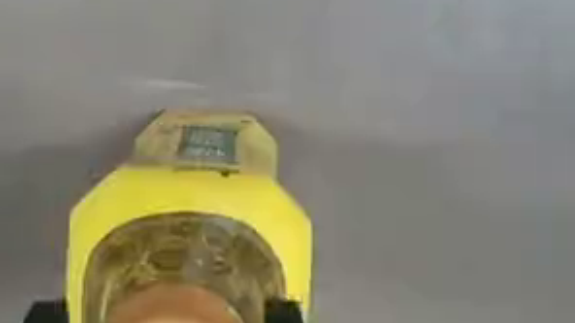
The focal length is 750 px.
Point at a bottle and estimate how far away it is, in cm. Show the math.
Pixel: (191, 236)
Edges: (69, 288), (307, 297)
Apparent span = sqrt((307 - 69)**2 + (297 - 288)**2) = 238 px
True span ~ 5.4 cm
Depth = focal length * true span / apparent span = 750 * 5.4 / 238 = 17.0 cm
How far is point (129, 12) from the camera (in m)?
0.341
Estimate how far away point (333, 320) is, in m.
0.346
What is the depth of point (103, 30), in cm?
34.1
